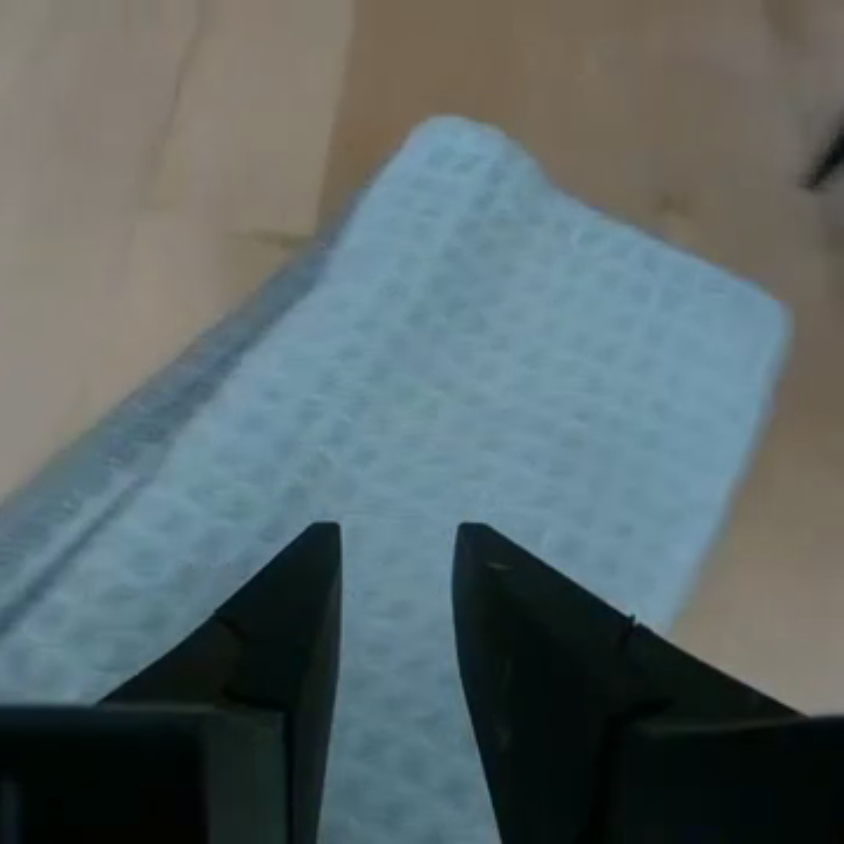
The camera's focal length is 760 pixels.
jaw alignment to the light grey towel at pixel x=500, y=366: right 25 mm, up 13 mm
the light grey towel axial distance ahead of gripper: 58 mm
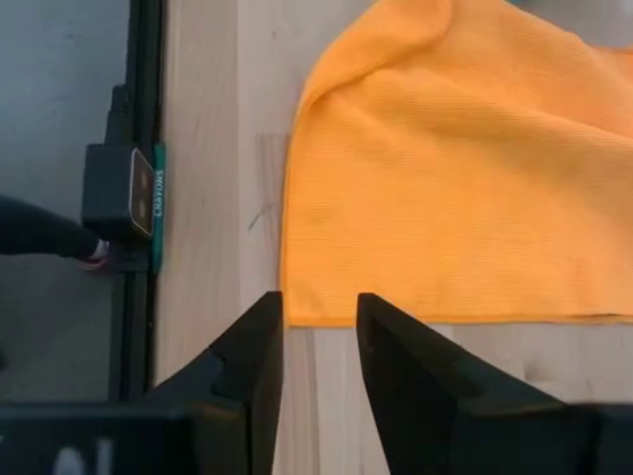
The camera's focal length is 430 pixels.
the orange cloth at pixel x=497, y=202 axial distance ahead of gripper: 205 mm
